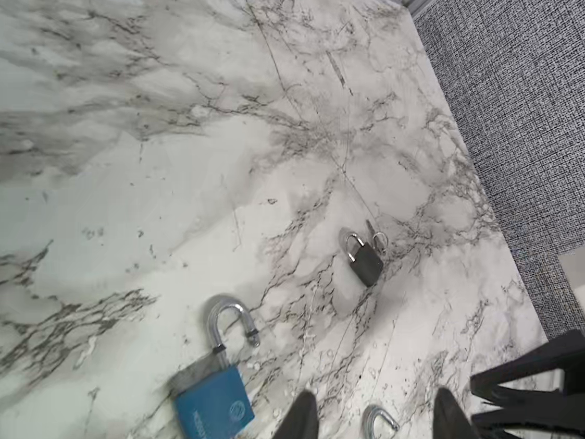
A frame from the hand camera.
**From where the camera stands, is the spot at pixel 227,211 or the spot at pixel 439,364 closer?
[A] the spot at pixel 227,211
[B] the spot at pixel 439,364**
A

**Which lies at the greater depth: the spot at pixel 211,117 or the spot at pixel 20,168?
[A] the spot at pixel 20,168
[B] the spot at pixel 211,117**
B

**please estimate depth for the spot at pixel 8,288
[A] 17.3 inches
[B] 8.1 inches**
B

